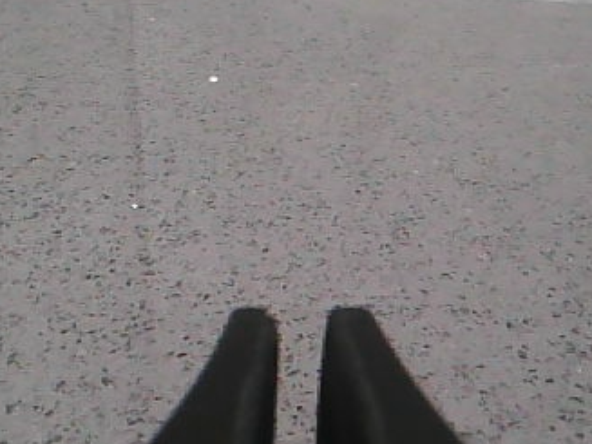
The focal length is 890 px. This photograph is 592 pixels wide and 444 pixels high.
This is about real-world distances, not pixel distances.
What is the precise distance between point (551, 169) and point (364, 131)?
0.274 ft

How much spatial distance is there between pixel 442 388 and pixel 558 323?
0.171 feet

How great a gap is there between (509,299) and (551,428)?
5.8 cm

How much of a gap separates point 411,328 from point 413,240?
0.05 meters

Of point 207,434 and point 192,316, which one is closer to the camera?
point 207,434

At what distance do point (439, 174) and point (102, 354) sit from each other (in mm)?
168

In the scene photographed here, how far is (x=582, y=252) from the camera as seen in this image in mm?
319

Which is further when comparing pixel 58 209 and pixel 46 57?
pixel 46 57

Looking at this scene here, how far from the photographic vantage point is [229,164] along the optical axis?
37.0cm

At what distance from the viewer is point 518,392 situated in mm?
254

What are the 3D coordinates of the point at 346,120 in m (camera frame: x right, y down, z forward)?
(0.024, -0.047, 0.415)

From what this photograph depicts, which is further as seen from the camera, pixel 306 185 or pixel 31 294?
pixel 306 185

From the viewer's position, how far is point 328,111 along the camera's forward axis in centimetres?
42.6

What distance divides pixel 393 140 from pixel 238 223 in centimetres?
10.4

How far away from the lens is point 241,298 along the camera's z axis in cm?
28.7

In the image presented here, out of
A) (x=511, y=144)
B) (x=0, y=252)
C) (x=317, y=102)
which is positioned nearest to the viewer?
(x=0, y=252)

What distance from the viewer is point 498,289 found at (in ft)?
0.97

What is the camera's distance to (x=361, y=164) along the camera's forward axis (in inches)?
14.79

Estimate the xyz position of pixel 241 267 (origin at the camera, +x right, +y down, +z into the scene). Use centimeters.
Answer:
(-1.8, 1.5, 30.3)

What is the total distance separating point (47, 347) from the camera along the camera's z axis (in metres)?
0.26

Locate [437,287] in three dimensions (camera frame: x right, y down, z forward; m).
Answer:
(0.046, 0.021, 0.297)

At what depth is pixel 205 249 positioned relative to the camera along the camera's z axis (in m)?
0.31

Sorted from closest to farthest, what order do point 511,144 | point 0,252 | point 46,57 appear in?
1. point 0,252
2. point 511,144
3. point 46,57
